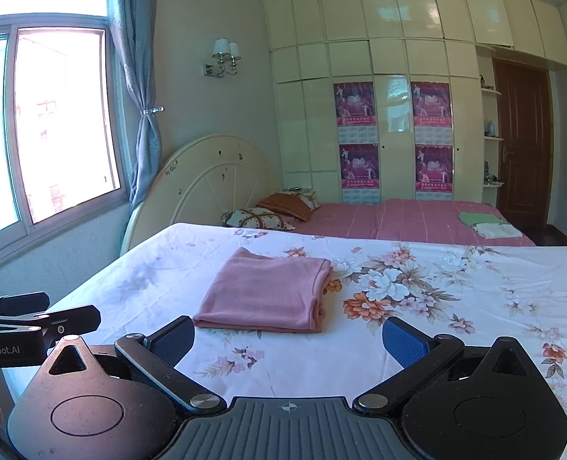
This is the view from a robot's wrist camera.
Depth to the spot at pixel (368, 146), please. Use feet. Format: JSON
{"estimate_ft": 8.3}
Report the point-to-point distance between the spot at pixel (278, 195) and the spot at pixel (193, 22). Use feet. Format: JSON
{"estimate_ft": 4.7}
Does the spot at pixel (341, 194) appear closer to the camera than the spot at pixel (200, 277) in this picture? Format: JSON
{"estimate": false}
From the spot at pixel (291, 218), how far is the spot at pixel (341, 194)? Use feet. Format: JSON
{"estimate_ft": 3.2}
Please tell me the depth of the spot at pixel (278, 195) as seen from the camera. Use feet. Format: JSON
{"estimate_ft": 7.1}
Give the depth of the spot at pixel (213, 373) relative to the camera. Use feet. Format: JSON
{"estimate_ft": 1.3}
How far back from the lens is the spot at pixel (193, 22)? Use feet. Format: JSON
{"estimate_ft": 4.6}
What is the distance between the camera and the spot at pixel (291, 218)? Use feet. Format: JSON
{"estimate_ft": 6.6}
